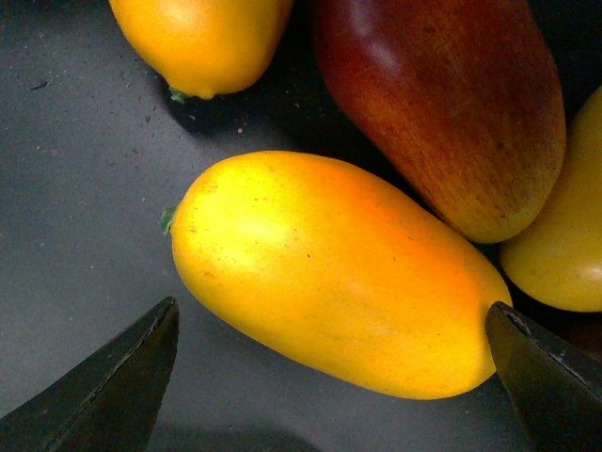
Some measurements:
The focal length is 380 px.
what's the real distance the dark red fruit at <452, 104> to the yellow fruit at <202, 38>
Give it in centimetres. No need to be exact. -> It comes to 7 cm.
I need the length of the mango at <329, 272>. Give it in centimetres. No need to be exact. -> 9 cm or so.
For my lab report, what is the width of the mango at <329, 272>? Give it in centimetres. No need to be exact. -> Just about 6 cm.
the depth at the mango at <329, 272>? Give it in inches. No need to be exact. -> Somewhere near 4 in.
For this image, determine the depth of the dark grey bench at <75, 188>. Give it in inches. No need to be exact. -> I'd say 5 in.
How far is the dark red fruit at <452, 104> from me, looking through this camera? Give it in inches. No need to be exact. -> It's roughly 4 in from the lens.
